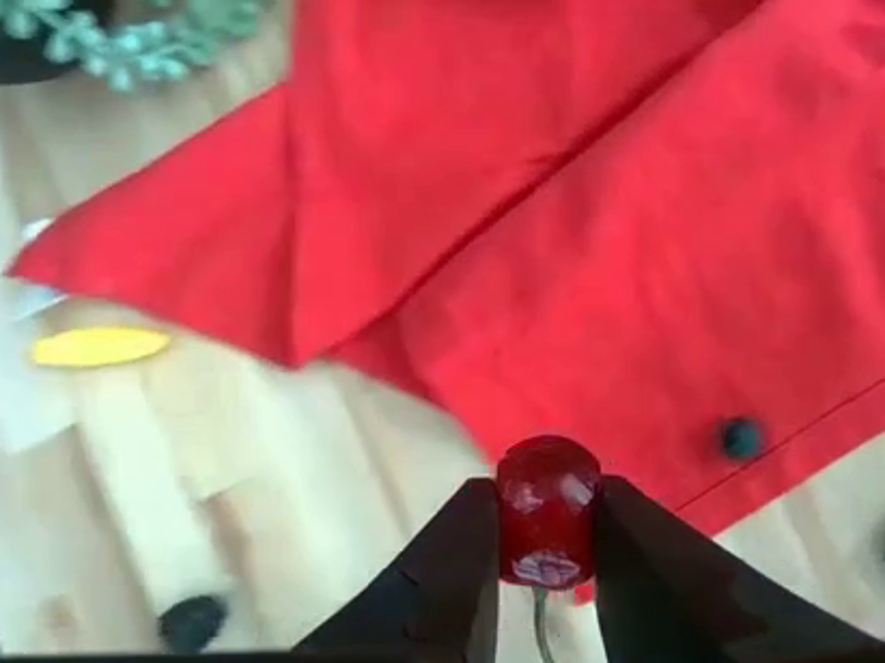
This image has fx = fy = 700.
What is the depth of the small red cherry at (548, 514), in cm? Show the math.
Physical size ~ 2.2 cm
Endpoints: (548, 435), (548, 588)
Apparent size = 588 - 435 = 153 px
Depth = focal length * physical size / apparent size = 700 * 2.2 / 153 = 10.1 cm
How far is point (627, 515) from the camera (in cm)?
8.9
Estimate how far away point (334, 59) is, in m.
0.267
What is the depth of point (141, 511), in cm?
30.7
